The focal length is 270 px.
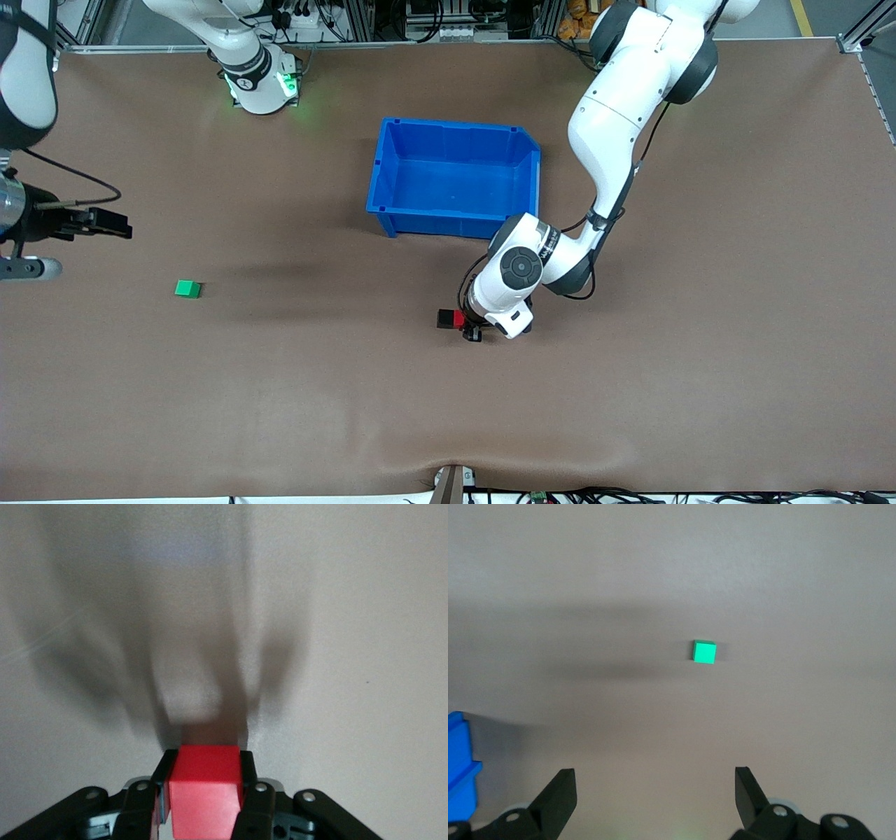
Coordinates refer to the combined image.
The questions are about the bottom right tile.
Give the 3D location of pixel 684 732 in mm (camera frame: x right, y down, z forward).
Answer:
(23, 124, 565)

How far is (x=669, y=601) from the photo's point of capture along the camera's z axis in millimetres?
484

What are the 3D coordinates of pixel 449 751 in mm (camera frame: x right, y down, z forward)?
(-417, 146, 499)

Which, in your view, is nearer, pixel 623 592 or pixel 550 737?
pixel 623 592

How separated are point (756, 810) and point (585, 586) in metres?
0.461

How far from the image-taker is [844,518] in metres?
0.444

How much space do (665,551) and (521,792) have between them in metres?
0.599

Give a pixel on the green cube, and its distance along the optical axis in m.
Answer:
[704, 652], 0.481 m

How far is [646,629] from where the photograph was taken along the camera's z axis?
0.499 meters

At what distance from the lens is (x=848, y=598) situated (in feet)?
1.586

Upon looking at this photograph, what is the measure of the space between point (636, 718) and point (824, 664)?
1.260ft

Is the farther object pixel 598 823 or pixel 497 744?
pixel 598 823

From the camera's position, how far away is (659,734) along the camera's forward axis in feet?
1.858

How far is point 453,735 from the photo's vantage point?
51.0 cm

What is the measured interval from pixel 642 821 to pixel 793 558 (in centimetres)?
64.0

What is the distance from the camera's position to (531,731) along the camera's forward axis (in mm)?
563

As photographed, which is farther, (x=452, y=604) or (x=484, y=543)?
(x=452, y=604)

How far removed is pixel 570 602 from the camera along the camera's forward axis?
1.586ft
